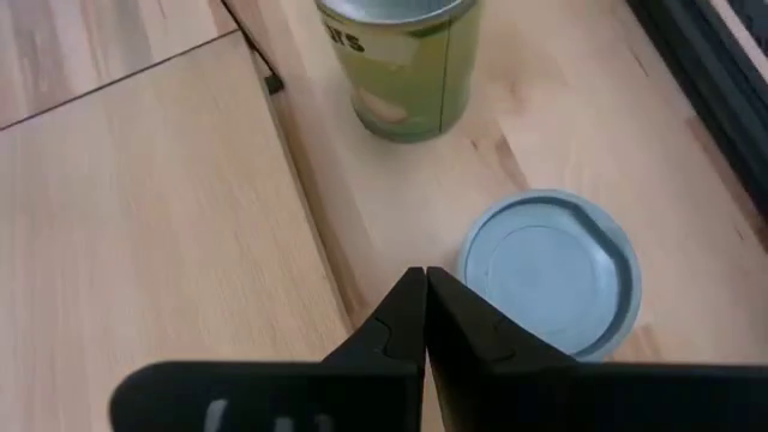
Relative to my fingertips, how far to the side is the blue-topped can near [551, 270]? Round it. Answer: 5 cm to the right
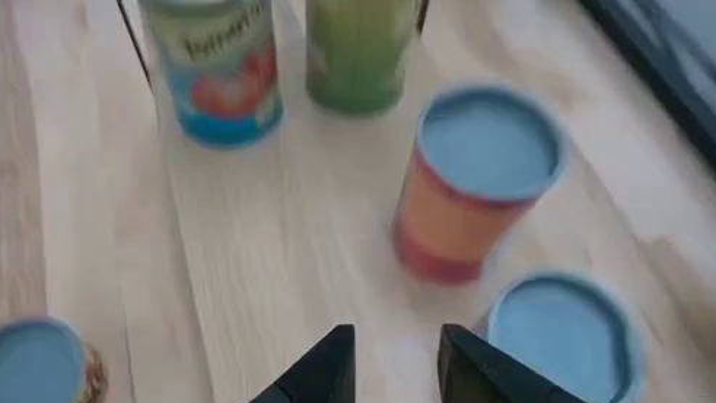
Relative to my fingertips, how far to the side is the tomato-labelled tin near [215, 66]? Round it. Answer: 8 cm to the left
